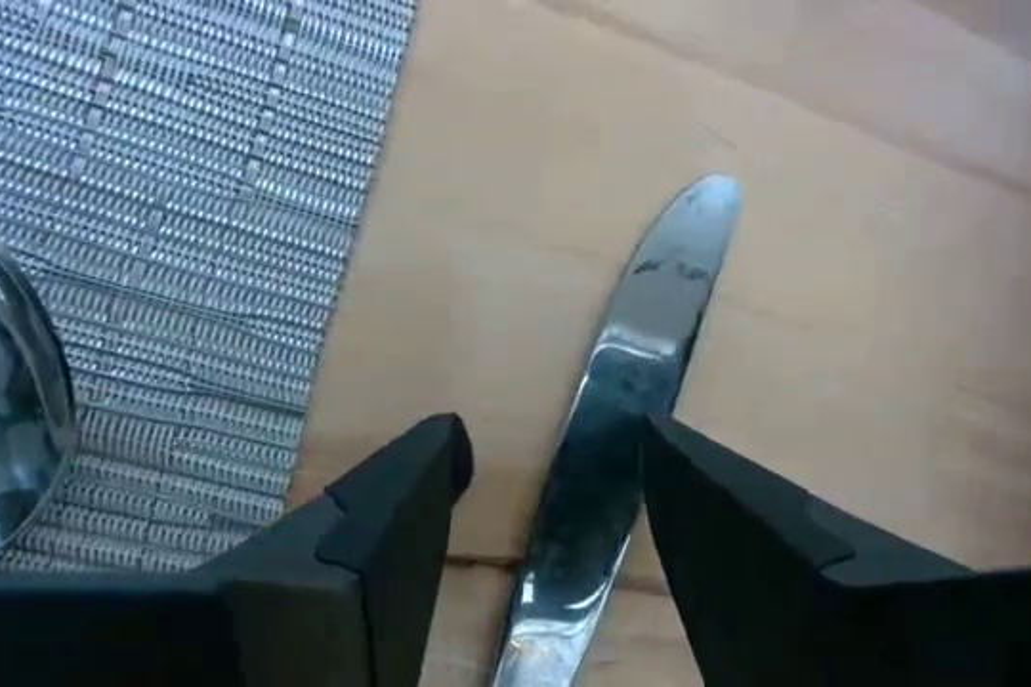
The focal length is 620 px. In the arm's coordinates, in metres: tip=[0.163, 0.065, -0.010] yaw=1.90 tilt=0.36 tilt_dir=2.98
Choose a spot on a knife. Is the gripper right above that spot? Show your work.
Knife: pixel (632, 413)
Spot straight below the gripper: (563, 449)
Error right in the image ≈ 0.014 m
Error up in the image ≈ 0.006 m
Image right, in the arm's axes = (cos(yaw), sin(yaw)) = (cos(1.90), sin(1.90)) = (-0.323, 0.946)
Image up, in the arm's axes = (-sin(yaw), cos(yaw)) = (-0.946, -0.323)
Move = error right × image right + error up × image up = 0.014 × (-0.323, 0.946) + 0.006 × (-0.946, -0.323) = (-0.010, 0.011) m
New position = tip + move = (0.163, 0.065) + (-0.010, 0.011) = (0.153, 0.076) m
Length of the move = √((-0.010)² + 0.011²) = 0.015 m
Lined up (within 0.02 m)? 0.015 < 0.02, so yes
